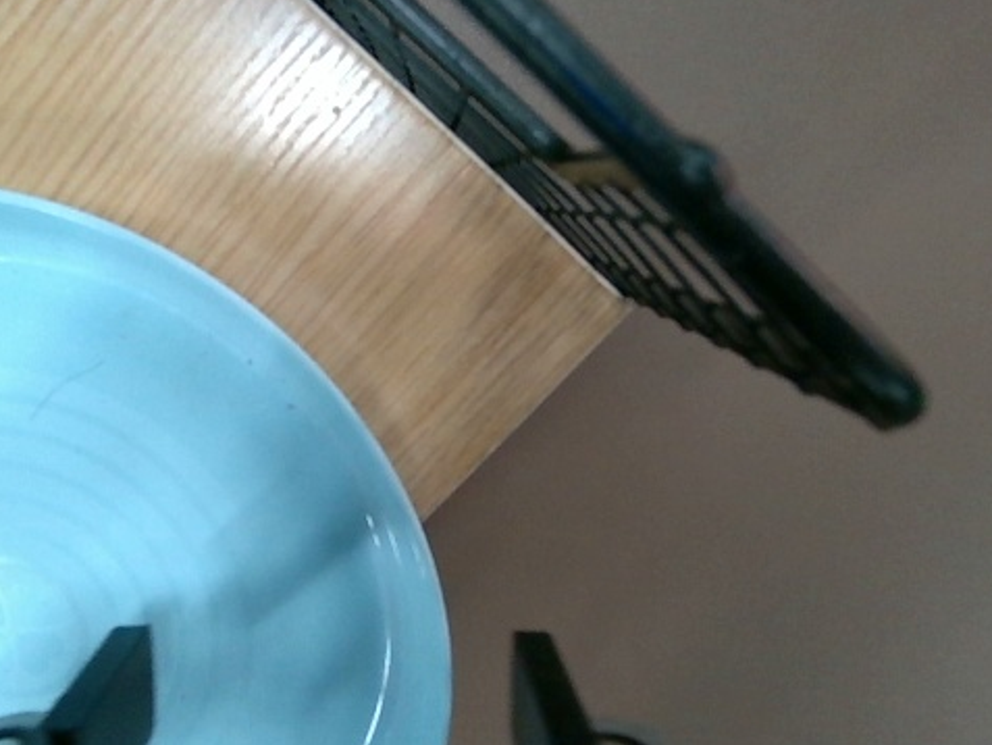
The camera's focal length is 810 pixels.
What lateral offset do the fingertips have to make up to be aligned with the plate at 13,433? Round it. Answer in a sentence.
The lateral offset of the plate at 13,433 from the gripper fingertips is 6 cm to the left.

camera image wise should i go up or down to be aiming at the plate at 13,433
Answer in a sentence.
In the wrist camera frame, the gripper points at the plate at 13,433 by going up.

